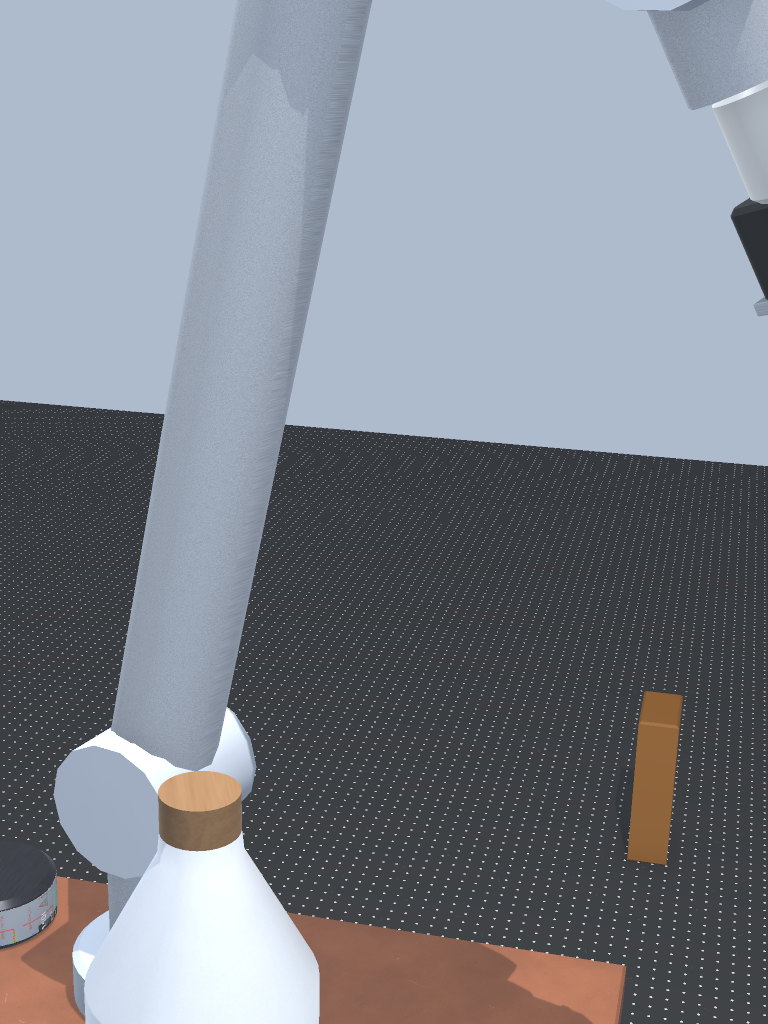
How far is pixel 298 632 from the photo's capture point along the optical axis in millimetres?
3648

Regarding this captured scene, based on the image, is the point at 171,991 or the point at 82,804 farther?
the point at 82,804

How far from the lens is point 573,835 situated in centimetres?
277.9

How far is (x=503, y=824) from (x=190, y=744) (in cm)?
203.2

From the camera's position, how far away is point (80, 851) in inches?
34.67

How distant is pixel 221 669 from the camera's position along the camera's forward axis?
2.768 ft

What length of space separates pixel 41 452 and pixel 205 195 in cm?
442.5

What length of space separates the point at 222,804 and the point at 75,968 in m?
0.428

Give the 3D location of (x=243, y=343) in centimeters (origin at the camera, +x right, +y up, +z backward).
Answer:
(-7.0, 8.3, -75.3)

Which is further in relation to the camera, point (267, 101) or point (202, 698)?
point (202, 698)

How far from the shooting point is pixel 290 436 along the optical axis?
5.304 metres

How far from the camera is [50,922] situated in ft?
3.283

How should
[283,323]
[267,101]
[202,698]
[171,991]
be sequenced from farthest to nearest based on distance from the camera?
[202,698]
[283,323]
[267,101]
[171,991]

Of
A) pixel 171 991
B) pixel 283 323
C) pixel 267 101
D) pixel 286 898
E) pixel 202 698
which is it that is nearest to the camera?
pixel 171 991

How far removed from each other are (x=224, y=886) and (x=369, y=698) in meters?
2.778

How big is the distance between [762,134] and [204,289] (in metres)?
0.292

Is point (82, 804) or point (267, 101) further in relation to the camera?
point (82, 804)

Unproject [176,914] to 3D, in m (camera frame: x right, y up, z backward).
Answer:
(-0.074, -0.143, -0.540)

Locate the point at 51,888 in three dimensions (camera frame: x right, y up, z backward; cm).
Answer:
(-21.8, -24.7, -99.7)

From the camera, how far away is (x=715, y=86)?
0.569m

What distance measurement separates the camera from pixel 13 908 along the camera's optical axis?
97.0 cm

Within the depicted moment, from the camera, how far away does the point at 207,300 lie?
2.460 ft

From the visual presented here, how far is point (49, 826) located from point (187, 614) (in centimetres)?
207.8
